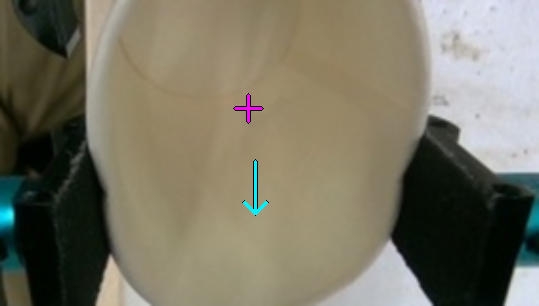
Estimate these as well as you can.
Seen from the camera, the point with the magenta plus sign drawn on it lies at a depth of 130 mm.
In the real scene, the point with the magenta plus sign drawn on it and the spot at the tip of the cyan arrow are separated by 31 mm, point to point.
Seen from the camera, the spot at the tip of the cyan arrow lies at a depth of 112 mm.
